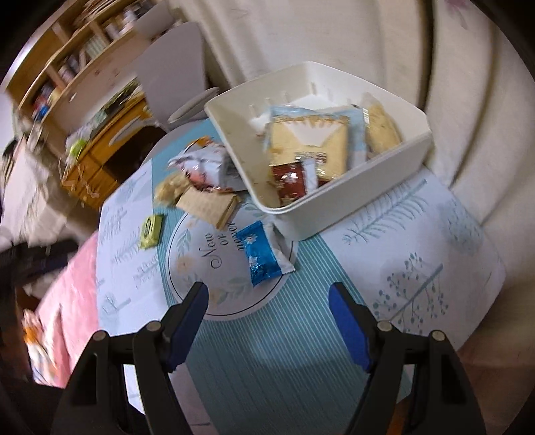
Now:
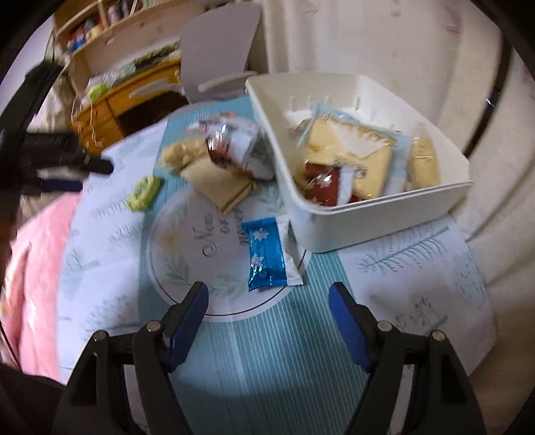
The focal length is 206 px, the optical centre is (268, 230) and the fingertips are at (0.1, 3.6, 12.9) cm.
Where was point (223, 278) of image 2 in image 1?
[232, 282]
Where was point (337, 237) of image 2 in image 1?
[316, 222]
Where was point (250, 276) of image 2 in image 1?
[251, 275]
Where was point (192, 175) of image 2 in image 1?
[186, 204]
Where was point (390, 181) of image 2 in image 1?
[352, 157]
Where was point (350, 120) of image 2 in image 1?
[303, 112]
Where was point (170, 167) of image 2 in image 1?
[165, 202]
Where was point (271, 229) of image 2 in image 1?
[258, 231]
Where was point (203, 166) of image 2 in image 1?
[192, 194]
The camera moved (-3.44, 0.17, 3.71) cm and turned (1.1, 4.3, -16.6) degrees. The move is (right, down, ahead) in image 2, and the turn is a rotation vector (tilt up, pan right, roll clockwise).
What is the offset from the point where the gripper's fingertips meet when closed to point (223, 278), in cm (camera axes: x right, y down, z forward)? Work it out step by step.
In image 1: (232, 282)
Lens distortion: small
With the camera's turn undone = (232, 282) rotated by (-1.1, -4.3, 16.6) degrees = (201, 272)
Parallax in x = 201 - 223 = -22 px
Pixels from centre = 201 - 268 = -67 px
Depth = (focal length × move right - pixels from centre × move ahead) / parallax = (206 × (-3.44) - (-67) × 3.71) / (-22) = (-708.64 - (-248.57)) / (-22) = -460.07 / (-22) = 20.9 cm
Right of the camera ≈ -4.7 cm
Down from the camera ≈ 5.1 cm
Offset = (right, down, depth) - fingertips = (-4.7, 5.1, 20.9) - (0.1, 3.6, 12.9) = (-4.8, 1.5, 8.0) cm
Would the fingertips close on that exact spot? no
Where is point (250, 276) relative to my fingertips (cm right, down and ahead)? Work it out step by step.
In image 1: (251, 275)
Lens distortion: small
With the camera's turn undone = (251, 275) rotated by (-1.1, -4.3, 16.6) degrees = (222, 271)
Parallax in x = 222 - 250 = -28 px
Pixels from centre = 222 - 268 = -46 px
Depth = (focal length × move right - pixels from centre × move ahead) / parallax = (206 × (-3.44) - (-46) × 3.71) / (-28) = (-708.64 - (-170.66)) / (-28) = -537.98 / (-28) = 19.2 cm
Right of the camera ≈ -1.7 cm
Down from the camera ≈ 4.5 cm
Offset = (right, down, depth) - fingertips = (-1.7, 4.5, 19.2) - (0.1, 3.6, 12.9) = (-1.8, 0.9, 6.3) cm
Would the fingertips close on that exact spot? no
